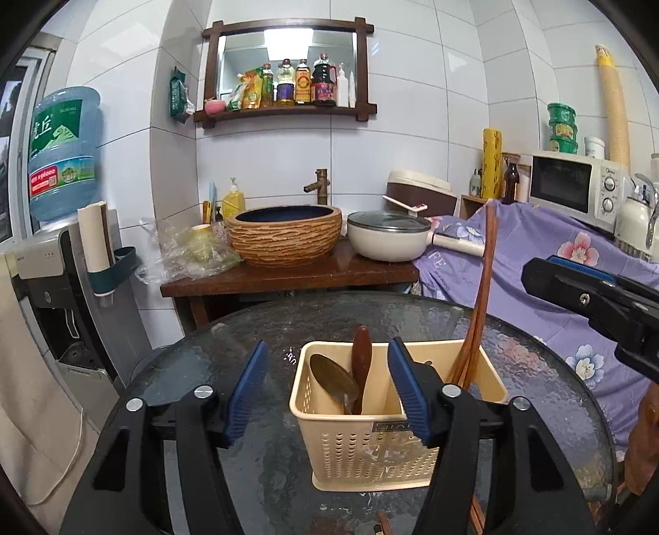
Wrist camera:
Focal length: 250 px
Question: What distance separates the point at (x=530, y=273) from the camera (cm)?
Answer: approx. 9.4 cm

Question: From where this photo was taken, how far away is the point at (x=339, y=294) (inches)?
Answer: approx. 23.8 in

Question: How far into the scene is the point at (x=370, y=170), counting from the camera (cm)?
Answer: approx. 105.2 cm

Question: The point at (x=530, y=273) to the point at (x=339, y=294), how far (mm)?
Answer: approx. 517 mm

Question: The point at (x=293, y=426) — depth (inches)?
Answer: approx. 10.7 in

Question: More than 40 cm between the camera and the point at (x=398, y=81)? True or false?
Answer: true

